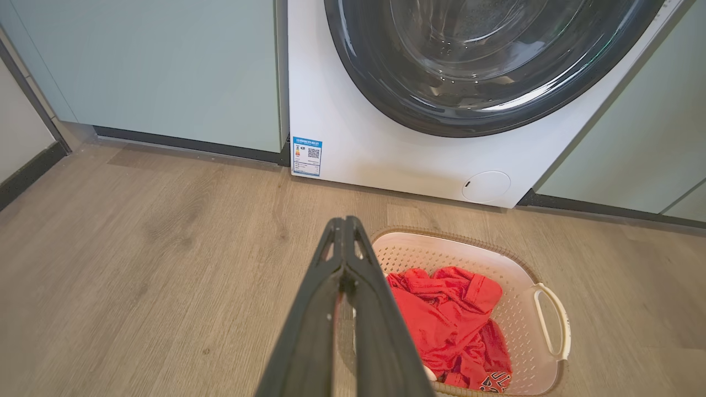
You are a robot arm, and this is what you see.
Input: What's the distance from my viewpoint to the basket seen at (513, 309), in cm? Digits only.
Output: 45.6
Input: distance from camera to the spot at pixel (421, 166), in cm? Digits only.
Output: 64.0
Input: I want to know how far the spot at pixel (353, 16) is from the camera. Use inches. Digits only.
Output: 16.2
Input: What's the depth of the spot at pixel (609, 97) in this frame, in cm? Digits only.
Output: 50.4
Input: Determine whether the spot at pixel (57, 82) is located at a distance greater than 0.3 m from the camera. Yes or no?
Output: Yes.
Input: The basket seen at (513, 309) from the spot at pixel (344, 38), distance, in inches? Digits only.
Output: 20.9
